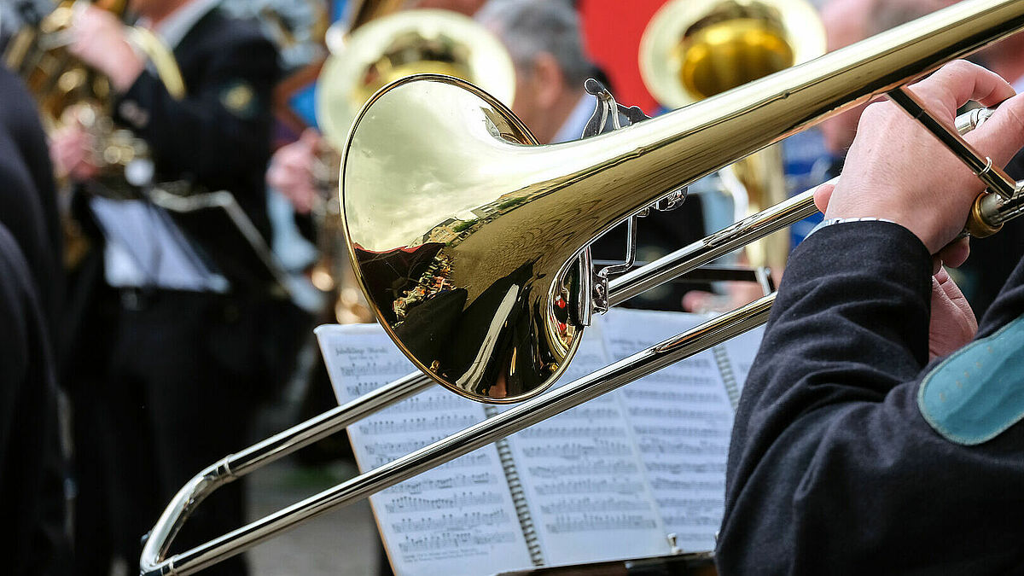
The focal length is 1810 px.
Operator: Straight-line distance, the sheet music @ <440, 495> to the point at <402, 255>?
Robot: 25.8 centimeters.
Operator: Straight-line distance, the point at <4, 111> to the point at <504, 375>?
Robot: 82.0 centimeters.
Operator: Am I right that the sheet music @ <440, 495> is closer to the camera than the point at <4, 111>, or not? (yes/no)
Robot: Yes.
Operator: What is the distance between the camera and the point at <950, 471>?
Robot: 97.2 centimeters.
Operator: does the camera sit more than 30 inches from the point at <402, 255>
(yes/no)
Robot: Yes.
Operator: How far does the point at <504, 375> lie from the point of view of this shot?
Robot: 115.2 centimeters.
